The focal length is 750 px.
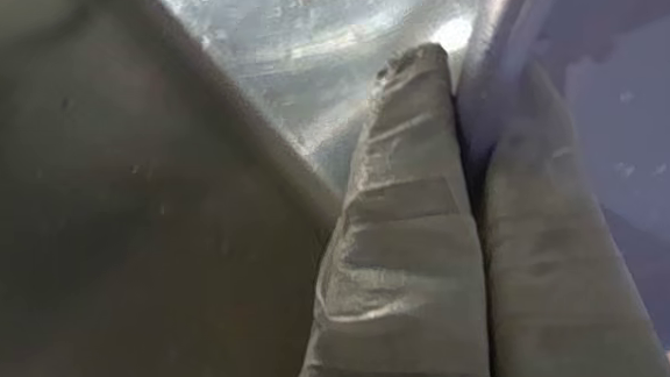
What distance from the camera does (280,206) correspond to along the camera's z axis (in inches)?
10.93

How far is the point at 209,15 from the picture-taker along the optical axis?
0.792ft

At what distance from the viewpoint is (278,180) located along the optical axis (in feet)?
0.889

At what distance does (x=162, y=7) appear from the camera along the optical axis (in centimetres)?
24.4

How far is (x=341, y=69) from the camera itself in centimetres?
24.6

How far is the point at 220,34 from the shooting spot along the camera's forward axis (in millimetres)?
245

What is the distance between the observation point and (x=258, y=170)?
0.271 meters
